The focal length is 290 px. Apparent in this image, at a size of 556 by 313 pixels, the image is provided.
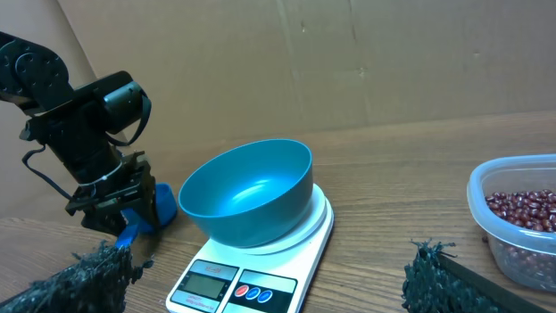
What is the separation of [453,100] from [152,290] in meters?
0.588

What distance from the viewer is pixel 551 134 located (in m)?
0.425

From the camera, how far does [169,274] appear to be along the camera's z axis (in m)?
0.381

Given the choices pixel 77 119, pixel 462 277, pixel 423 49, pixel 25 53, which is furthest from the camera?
pixel 423 49

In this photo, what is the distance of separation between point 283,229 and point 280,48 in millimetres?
440

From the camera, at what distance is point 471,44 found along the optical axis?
1.610 feet

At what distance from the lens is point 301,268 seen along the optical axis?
0.990 ft

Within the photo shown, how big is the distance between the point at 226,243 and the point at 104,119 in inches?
8.45

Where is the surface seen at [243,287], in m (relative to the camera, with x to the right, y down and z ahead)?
(-0.037, 0.139, 0.304)

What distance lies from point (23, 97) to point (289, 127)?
510mm

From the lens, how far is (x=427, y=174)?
42.0cm

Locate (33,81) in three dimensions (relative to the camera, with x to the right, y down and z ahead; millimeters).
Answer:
(-250, -77, 288)

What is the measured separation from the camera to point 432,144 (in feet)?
1.614

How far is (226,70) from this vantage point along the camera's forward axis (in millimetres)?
701

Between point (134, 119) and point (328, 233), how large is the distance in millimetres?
289

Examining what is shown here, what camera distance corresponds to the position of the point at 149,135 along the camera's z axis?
92.5 cm

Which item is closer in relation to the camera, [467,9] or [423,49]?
[467,9]

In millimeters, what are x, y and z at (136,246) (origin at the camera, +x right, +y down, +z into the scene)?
(-228, 145, 458)

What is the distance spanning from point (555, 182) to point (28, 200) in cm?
108.9

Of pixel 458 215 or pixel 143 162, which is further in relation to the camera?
pixel 143 162

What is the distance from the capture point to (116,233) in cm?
40.7

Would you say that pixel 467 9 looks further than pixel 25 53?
Yes

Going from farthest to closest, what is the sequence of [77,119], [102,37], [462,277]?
[102,37] → [77,119] → [462,277]
